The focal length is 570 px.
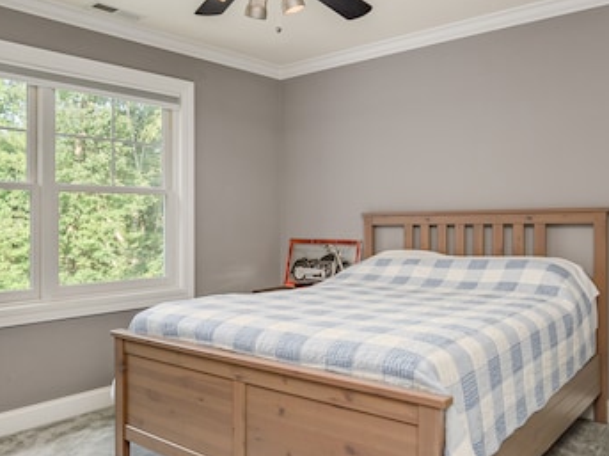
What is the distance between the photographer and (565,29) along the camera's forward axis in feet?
10.8

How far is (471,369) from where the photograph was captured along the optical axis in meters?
1.77

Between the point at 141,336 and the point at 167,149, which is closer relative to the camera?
the point at 141,336

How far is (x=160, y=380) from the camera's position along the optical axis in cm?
243

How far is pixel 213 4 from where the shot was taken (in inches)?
96.9

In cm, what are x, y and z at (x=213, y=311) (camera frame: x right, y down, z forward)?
(-38, 35, 242)

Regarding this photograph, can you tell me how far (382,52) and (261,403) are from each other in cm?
287

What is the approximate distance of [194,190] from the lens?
159 inches

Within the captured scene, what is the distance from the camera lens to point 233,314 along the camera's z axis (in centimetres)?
234

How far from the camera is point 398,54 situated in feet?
13.2

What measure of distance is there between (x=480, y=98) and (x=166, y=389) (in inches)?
102

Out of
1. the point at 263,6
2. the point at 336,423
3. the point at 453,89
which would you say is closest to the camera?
the point at 336,423

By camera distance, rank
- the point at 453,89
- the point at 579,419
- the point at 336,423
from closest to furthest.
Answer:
the point at 336,423, the point at 579,419, the point at 453,89

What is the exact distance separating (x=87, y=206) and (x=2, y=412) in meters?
1.25

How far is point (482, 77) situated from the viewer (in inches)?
143

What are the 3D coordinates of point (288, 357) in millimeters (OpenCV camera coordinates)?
(-55, 450, 1979)

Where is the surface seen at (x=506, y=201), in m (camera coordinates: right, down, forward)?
(1.25, -0.17, 3.52)

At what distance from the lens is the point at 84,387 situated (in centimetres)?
347

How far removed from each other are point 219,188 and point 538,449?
2.79 metres

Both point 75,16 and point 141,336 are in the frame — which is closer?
point 141,336

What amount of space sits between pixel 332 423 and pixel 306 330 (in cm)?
35

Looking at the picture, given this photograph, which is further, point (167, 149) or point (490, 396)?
point (167, 149)

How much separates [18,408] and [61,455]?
20.7 inches
